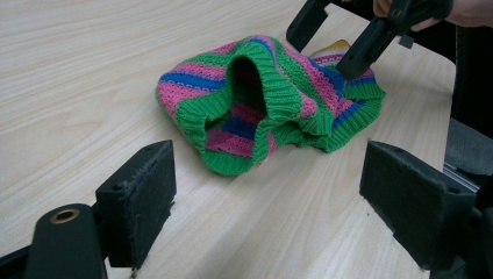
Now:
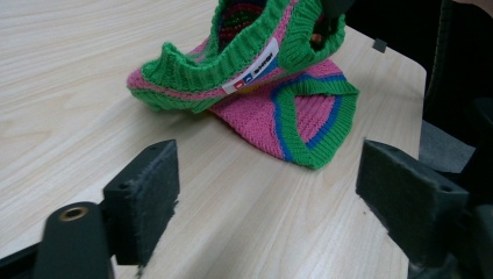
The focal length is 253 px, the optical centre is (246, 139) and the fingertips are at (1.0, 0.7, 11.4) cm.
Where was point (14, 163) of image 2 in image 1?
[74, 147]
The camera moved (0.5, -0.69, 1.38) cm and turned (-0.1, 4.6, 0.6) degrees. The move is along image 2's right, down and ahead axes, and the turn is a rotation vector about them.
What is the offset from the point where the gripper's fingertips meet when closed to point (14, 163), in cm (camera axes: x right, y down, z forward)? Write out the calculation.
In image 1: (74, 147)
Lens distortion: small
Without the rotation = (74, 147) rotated by (0.1, -4.6, -0.6) degrees = (43, 149)
Parallax in x = 43 - 14 = 29 px
Pixels from centre = 43 - 246 = -203 px
Depth = (focal length · move right - pixels from centre · move ahead) / parallax = (253 · 0.5 - (-203) · 1.38) / 29 = (126.5 - (-280.14)) / 29 = 406.64 / 29 = 14.0 cm
Right of the camera ≈ -13.0 cm
Down from the camera ≈ 1.3 cm
From the fingertips = (right, down, depth) - fingertips = (-13.0, 1.3, 14.0) - (1.0, 0.7, 11.4) = (-14.0, 0.6, 2.6) cm
Between the fingers? no
